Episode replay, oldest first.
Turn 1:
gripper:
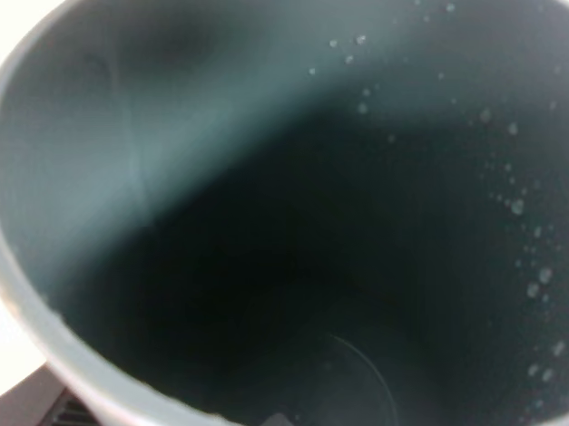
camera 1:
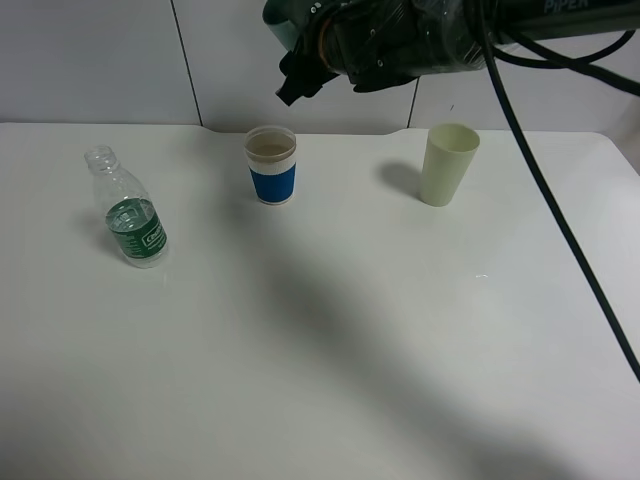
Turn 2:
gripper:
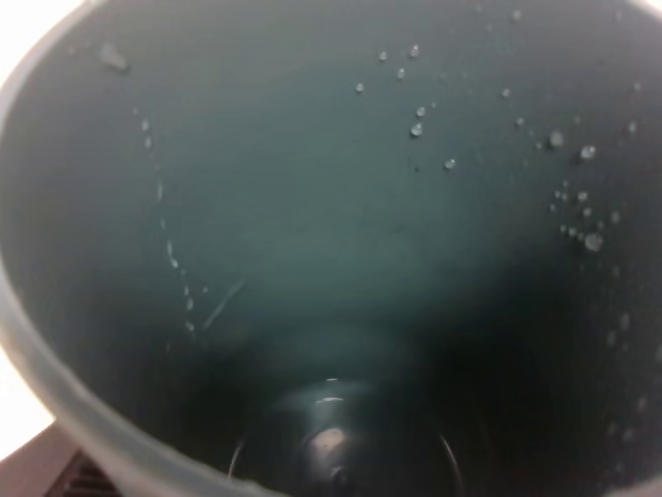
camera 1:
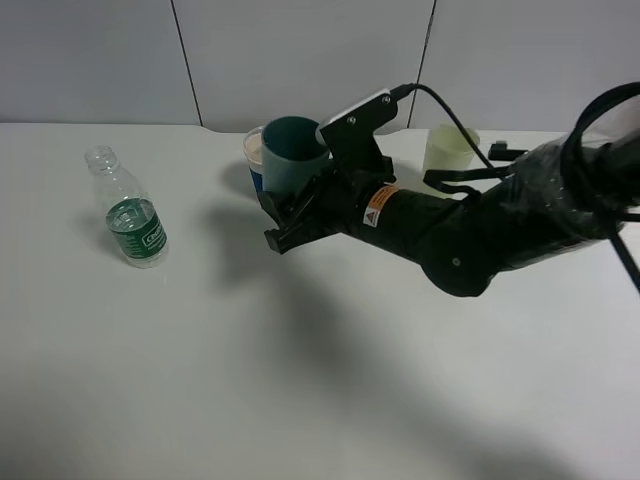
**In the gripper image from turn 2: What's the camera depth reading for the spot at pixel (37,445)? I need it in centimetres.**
8.4

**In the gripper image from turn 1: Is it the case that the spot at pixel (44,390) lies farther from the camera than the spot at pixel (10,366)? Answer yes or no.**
no

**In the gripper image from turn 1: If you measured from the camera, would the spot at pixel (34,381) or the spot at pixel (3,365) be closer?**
spot at pixel (34,381)

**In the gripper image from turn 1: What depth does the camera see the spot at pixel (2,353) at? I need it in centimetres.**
26.2

